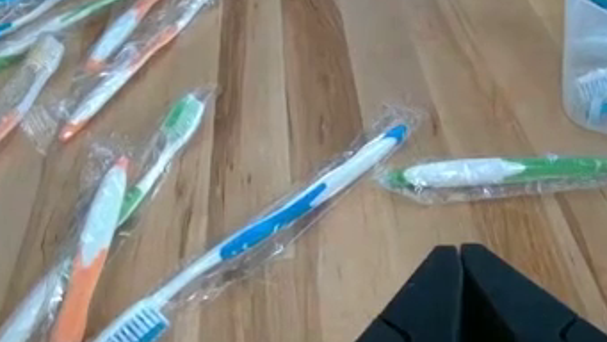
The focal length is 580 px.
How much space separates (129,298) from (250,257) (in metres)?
0.06

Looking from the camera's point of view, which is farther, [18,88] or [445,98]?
[18,88]

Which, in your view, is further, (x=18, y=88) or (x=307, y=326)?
(x=18, y=88)

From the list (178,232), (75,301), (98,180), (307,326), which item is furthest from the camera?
(98,180)

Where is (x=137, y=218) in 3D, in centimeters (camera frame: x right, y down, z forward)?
(-8.3, 2.4, 31.9)

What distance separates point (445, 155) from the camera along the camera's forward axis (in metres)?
0.31

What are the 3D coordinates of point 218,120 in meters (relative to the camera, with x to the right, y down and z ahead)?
(-0.049, -0.031, 0.364)

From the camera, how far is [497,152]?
301 millimetres

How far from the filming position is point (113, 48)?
0.43 metres

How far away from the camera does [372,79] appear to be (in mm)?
363

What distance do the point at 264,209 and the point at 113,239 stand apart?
0.248 ft

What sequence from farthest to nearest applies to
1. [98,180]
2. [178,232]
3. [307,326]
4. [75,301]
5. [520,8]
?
[520,8]
[98,180]
[178,232]
[75,301]
[307,326]

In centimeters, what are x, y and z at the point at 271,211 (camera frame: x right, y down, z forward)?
(-1.5, 2.0, 30.5)

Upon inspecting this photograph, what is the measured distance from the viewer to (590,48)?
0.32 metres

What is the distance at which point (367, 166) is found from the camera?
1.005 ft

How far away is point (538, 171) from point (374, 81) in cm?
12.4

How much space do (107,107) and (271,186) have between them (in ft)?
0.45

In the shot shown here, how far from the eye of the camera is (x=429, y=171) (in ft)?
0.96

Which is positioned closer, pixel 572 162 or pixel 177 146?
pixel 572 162

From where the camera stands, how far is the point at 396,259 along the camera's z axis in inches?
10.56

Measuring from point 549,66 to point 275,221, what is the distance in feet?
0.64

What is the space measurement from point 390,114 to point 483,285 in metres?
0.26

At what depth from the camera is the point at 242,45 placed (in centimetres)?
41.5
